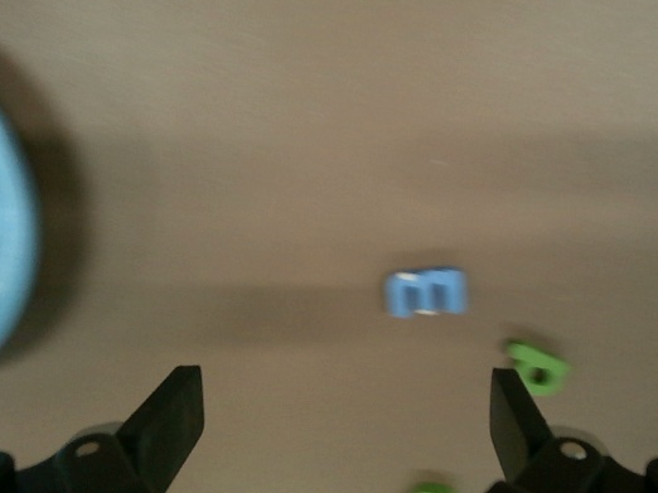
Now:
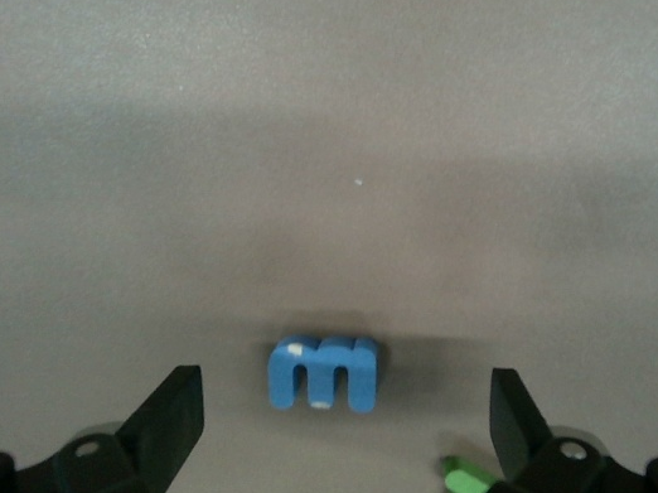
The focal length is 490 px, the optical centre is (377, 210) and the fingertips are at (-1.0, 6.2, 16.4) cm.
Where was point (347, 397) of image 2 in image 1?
[447, 304]
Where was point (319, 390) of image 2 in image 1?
[425, 302]
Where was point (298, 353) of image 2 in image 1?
[406, 278]
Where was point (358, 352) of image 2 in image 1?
[451, 273]
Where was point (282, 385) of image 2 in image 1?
[398, 301]
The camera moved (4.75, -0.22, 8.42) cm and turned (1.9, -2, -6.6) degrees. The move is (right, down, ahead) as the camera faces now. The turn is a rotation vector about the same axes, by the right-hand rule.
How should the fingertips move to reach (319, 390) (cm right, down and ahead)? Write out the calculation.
Match in image 1: (425, 302)
Lens distortion: small
Corrected for the turn = (425, 302) rotated by (-1.9, 2, 6.6) degrees = (431, 325)
Disparity in x = 431 - 319 = 112 px
Pixels from centre = 431 - 377 = 54 px
Depth = (focal length * move right - pixels from centre * move ahead) / disparity = (490 * 4.75 - 54 * 8.42) / 112 = (2327.5 - 454.68) / 112 = 1872.82 / 112 = 16.7 cm
Right of the camera = (x - centre x) * depth / focal length = (319 - 377) * 16.7 / 490 = -2.0 cm
Down from the camera = (y - centre y) * depth / focal length = (390 - 210) * 16.7 / 490 = 6.1 cm
From the fingertips = (right, down, depth) - fingertips = (-2.0, 6.1, 16.7) - (-1.0, 6.2, 16.4) = (-1.0, -0.1, 0.3) cm
Between the fingers? yes
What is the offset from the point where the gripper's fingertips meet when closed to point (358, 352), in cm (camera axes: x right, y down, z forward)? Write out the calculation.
Match in image 1: (451, 273)
Lens distortion: small
Corrected for the turn = (451, 273) rotated by (-1.9, 2, 6.6) degrees = (460, 299)
Disparity in x = 460 - 358 = 102 px
Pixels from centre = 460 - 377 = 83 px
Depth = (focal length * move right - pixels from centre * move ahead) / disparity = (490 * 4.75 - 83 * 8.42) / 102 = (2327.5 - 698.86) / 102 = 1628.64 / 102 = 16.0 cm
Right of the camera = (x - centre x) * depth / focal length = (358 - 377) * 16.0 / 490 = -0.6 cm
Down from the camera = (y - centre y) * depth / focal length = (352 - 210) * 16.0 / 490 = 4.6 cm
From the fingertips = (right, down, depth) - fingertips = (-0.6, 4.6, 16.0) - (-1.0, 6.2, 16.4) = (0.4, -1.6, -0.4) cm
Between the fingers? maybe
